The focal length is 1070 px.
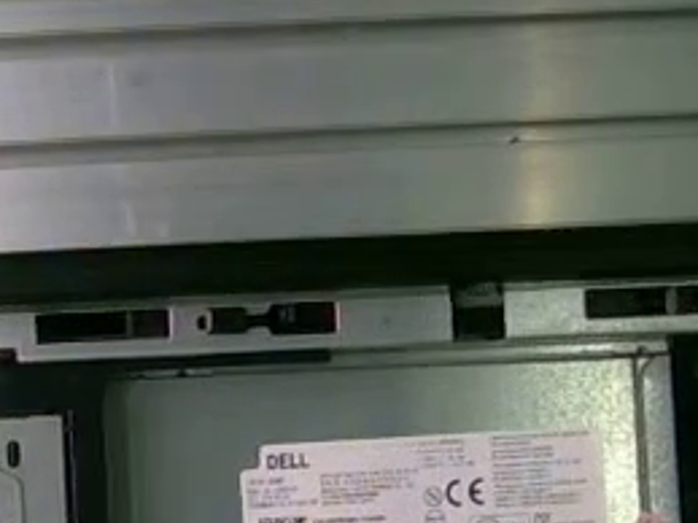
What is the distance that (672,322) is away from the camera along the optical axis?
0.232 meters

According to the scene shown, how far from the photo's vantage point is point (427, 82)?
412 mm

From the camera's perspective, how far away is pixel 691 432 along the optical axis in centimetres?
39.3

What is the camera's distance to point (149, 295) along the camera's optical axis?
0.693 ft

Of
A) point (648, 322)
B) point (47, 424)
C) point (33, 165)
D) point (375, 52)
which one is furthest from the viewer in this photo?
point (375, 52)

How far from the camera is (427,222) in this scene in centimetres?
40.2

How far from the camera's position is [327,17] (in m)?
0.409

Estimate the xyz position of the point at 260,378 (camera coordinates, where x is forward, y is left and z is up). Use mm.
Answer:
(222, 18, -24)

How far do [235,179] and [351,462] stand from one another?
188mm

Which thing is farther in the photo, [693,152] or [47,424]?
[693,152]

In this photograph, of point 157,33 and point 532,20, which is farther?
point 532,20

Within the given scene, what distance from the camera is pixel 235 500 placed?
8.55 inches

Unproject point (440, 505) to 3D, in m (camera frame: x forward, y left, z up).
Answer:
(0.225, -0.019, -0.051)

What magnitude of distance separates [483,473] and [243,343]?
58mm

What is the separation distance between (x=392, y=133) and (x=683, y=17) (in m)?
0.118

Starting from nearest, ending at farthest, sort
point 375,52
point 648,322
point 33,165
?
1. point 648,322
2. point 33,165
3. point 375,52

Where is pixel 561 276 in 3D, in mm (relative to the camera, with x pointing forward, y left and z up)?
(227, -42, -4)

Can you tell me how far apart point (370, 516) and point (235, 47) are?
22.6 cm

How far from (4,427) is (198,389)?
41 mm

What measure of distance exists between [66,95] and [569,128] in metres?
0.184

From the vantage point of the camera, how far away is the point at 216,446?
21.8 centimetres

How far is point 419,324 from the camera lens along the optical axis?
0.725ft

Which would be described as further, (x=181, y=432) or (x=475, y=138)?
(x=475, y=138)
